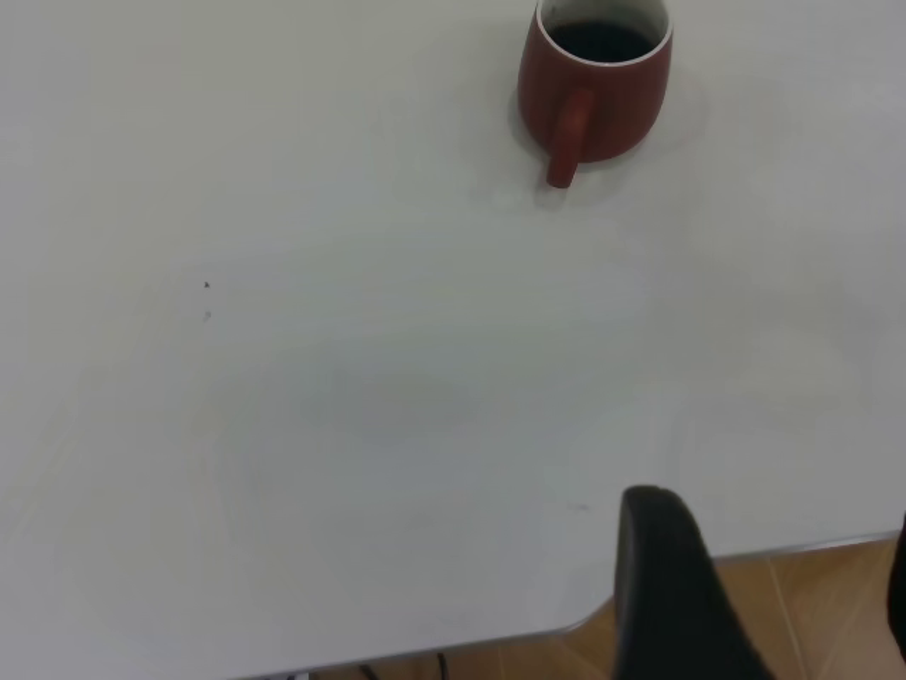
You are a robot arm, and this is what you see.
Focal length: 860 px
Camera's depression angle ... 64 deg
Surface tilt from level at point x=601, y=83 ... 87 deg
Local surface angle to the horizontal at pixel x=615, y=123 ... 88 deg
